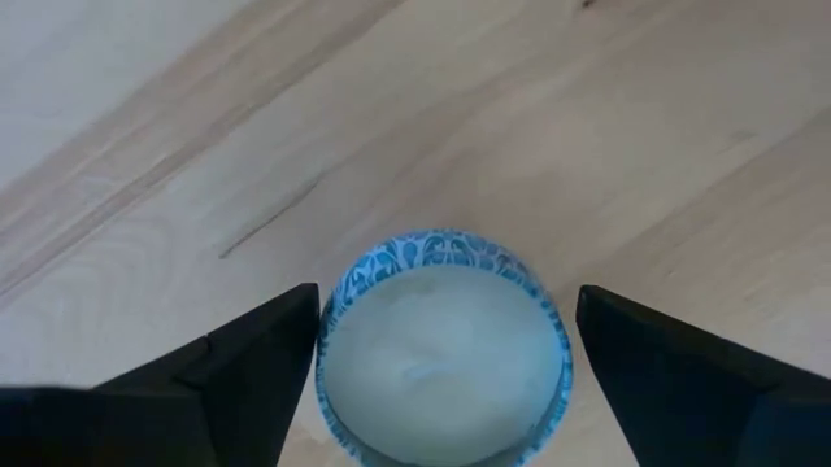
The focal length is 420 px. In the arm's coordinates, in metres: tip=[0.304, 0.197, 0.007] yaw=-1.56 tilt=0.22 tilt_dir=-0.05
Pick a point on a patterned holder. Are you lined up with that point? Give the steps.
Patterned holder: at (413, 251)
Where the gripper would land: (453, 303)
Offset right in the picture ≈ -0.010 m
Offset up in the picture ≈ 0.017 m
Picture right, in the arm's axes = (cos(yaw), sin(yaw)) = (cos(-1.56), sin(-1.56)) = (0.011, -1.000)
Picture up, in the arm's axes = (-sin(yaw), cos(yaw)) = (1.000, 0.011)
Move = offset right * picture right + offset up * picture up = -0.010 * (0.011, -1.000) + 0.017 * (1.000, 0.011) = (0.017, 0.010) m
Target = tip + move = (0.304, 0.197) + (0.017, 0.010) = (0.321, 0.207) m
Length of the move = sqrt(0.017^2 + 0.010^2) = 0.01972 m
Lined up (within 0.02 m)? 0.01972 < 0.02, so yes
